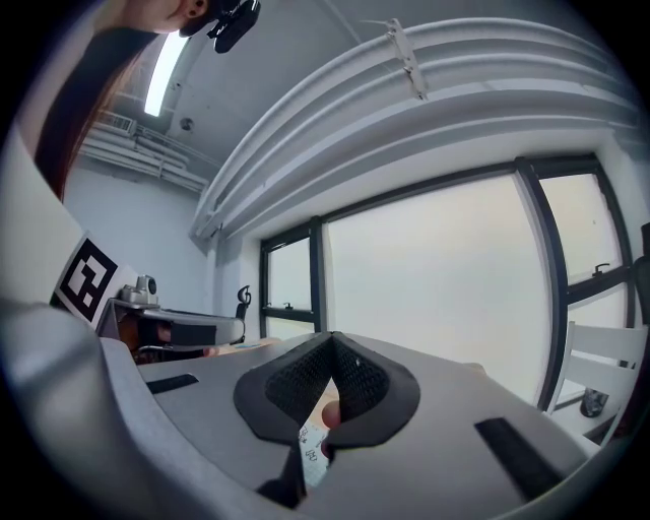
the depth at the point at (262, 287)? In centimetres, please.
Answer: The point at (262, 287) sits about 180 cm away.
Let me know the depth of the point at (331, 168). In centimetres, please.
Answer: It's roughly 101 cm from the lens.
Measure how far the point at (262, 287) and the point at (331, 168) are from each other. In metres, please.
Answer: Approximately 1.55 m.
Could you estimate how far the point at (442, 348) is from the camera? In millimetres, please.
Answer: Roughly 759 mm.
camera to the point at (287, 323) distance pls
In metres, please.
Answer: The point at (287, 323) sits about 1.51 m away.
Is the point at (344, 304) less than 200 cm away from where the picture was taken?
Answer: Yes
